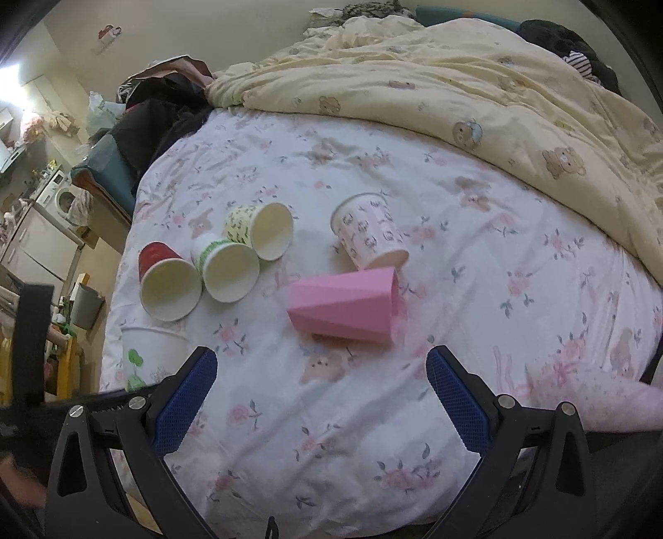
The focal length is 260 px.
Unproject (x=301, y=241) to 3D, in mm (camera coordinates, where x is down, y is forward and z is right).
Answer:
(-44, 324, -25)

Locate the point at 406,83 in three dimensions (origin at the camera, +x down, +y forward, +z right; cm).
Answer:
(-36.2, 36.1, 16.1)

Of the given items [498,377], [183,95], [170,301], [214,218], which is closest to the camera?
[498,377]

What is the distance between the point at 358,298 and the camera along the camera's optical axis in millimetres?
203

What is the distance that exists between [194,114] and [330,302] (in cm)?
108.4

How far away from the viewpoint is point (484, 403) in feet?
0.21

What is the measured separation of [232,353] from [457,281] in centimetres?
25.5

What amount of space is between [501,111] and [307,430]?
496 mm

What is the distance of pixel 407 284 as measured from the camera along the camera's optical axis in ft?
0.82

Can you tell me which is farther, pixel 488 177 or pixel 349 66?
pixel 349 66

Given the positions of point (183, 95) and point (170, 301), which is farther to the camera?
point (183, 95)

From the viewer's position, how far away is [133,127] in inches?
21.54

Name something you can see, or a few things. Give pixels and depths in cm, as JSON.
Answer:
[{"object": "floral sheet", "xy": [477, 257], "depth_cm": 23.6}, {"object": "yellow duvet", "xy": [456, 83], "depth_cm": 34.8}]

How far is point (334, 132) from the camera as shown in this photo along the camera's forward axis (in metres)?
0.43

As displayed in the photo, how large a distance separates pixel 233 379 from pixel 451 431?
0.724ft

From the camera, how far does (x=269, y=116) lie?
562 millimetres

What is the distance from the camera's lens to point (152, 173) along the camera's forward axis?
1.819 feet

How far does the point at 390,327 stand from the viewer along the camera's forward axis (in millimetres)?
193
